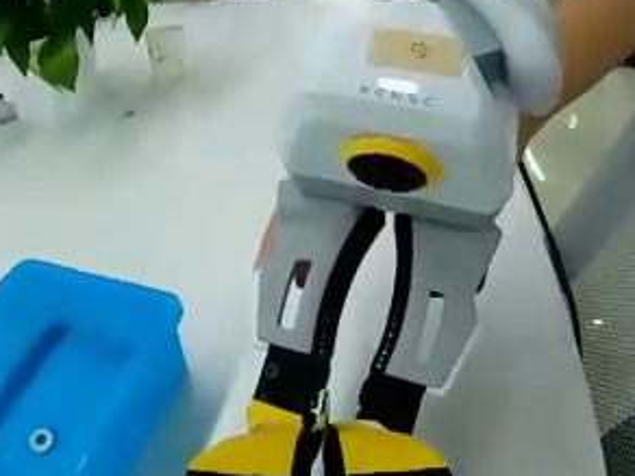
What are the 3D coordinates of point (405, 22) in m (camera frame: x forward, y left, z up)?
(0.115, -0.025, 0.059)

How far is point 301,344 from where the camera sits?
0.536ft

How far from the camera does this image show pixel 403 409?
0.495ft

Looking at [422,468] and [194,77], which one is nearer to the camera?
[422,468]

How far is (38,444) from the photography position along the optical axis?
197 millimetres

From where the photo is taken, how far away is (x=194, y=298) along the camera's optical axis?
0.985 ft

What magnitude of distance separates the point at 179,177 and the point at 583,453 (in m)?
0.407

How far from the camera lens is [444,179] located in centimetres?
12.4

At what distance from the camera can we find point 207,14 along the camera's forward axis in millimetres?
1261

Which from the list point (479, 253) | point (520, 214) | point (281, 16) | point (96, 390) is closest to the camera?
point (479, 253)

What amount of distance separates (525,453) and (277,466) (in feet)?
0.581

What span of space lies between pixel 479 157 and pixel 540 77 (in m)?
0.031

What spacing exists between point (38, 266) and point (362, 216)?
20.3 centimetres

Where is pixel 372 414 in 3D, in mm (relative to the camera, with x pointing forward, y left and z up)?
(152, -19, -62)

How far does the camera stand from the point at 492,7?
0.111m

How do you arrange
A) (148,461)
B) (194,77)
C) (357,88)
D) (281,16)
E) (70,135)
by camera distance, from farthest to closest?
(281,16) > (194,77) > (70,135) > (148,461) > (357,88)

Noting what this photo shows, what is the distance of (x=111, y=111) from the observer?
588 mm

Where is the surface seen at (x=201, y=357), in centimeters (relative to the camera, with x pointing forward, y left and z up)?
(26.1, 6.9, -7.2)

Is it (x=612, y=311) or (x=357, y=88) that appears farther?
(x=612, y=311)

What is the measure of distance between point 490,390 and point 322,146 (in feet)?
0.615

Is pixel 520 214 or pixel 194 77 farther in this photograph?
pixel 194 77

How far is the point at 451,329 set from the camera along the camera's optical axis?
0.510 feet

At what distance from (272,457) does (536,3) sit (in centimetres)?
13.7
